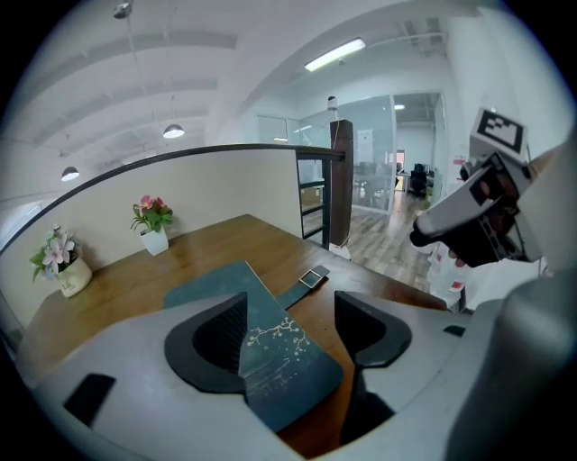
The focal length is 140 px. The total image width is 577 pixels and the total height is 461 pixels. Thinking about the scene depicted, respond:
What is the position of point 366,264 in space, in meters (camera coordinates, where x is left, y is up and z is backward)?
(-0.735, -0.376, -1.220)

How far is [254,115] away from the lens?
8.472 feet

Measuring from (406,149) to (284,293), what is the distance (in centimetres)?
430.2

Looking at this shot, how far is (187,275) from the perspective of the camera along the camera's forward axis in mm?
209

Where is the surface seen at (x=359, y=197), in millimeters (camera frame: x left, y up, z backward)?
(-1509, 652, -2842)

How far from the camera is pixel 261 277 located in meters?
0.202

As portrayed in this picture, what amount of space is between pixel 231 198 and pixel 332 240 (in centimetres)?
109.1

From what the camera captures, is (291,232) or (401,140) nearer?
(291,232)

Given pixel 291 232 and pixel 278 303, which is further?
pixel 291 232

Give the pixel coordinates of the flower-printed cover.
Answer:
[270, 352]

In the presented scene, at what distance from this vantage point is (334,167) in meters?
1.038

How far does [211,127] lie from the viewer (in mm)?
3041

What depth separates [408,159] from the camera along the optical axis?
2635 millimetres

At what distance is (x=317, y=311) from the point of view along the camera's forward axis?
141 mm

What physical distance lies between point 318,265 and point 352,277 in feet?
0.187

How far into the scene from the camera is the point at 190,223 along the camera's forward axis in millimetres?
397

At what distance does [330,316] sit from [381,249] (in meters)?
1.633

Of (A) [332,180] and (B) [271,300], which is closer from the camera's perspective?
(B) [271,300]
